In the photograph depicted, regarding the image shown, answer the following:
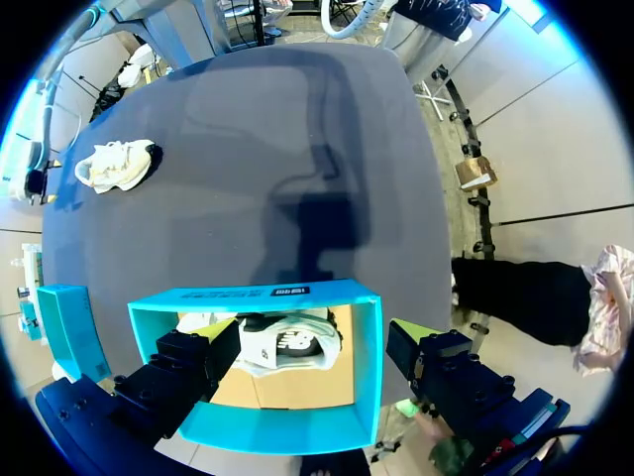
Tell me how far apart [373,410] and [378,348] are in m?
0.121

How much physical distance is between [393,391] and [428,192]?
0.460 m

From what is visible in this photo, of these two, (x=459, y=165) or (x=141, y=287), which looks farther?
(x=459, y=165)

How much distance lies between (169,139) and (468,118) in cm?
203.6

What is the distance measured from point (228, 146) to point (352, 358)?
0.499m

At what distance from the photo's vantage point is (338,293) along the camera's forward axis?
273mm

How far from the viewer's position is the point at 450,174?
1.234 metres

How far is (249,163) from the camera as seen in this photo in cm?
37.5

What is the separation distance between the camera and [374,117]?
0.397 m

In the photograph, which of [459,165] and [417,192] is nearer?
[417,192]

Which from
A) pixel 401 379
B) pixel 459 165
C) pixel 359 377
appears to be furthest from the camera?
pixel 459 165

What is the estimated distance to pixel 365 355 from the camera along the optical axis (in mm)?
292

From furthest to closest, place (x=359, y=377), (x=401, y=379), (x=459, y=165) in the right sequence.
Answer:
(x=459, y=165) > (x=401, y=379) > (x=359, y=377)

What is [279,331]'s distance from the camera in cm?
28.0

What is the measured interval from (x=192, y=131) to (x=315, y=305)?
1.481ft

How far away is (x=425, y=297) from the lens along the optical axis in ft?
1.276

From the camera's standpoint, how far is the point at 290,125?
383 mm

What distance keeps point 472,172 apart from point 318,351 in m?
1.495

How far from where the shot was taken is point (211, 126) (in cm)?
37.2

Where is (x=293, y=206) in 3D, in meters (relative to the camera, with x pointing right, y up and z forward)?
(-0.039, 0.066, 0.378)

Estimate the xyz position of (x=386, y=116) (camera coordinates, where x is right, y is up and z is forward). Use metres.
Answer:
(0.164, 0.290, 0.399)

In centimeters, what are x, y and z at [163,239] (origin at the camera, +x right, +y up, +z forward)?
(-32.0, 0.7, 35.9)

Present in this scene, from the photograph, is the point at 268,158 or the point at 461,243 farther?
the point at 461,243
